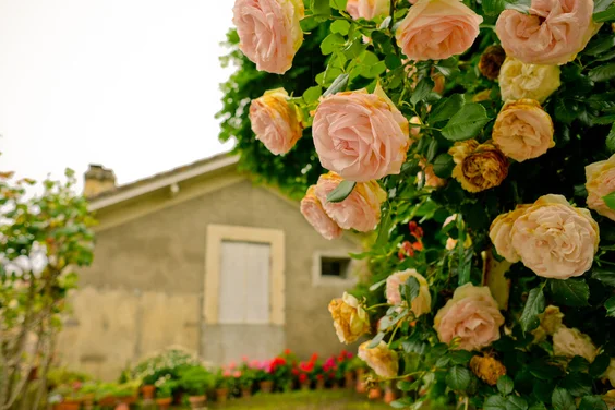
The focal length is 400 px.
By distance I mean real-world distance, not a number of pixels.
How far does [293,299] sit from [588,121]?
7260 millimetres

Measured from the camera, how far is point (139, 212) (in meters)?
7.03

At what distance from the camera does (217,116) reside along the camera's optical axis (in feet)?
9.13

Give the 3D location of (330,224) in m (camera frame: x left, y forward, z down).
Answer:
(-0.05, 0.85, 0.04)

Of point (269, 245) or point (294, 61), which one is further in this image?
point (269, 245)

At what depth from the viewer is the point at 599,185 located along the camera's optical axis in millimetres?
707

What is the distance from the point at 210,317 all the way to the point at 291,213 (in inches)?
102

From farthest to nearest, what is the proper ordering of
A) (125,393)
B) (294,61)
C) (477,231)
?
(125,393) → (294,61) → (477,231)

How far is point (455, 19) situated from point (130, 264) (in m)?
7.03

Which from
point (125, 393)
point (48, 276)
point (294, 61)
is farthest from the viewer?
point (125, 393)

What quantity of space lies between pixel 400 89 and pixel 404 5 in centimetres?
16

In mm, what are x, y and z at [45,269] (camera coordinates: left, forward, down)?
(2387, 3554, 590)

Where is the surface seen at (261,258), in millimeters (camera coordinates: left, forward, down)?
(903, 7656, 1046)

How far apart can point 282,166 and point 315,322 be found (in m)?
5.60

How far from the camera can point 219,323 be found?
7.01 metres

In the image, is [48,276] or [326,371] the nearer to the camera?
[48,276]

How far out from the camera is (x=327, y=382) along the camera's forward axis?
23.3ft

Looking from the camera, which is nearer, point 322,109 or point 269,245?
point 322,109

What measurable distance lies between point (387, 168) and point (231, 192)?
24.6ft

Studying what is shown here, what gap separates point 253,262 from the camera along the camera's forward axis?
24.8 feet

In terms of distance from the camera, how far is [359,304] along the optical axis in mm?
994

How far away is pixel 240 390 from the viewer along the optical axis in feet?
21.5

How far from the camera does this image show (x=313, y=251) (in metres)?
8.11
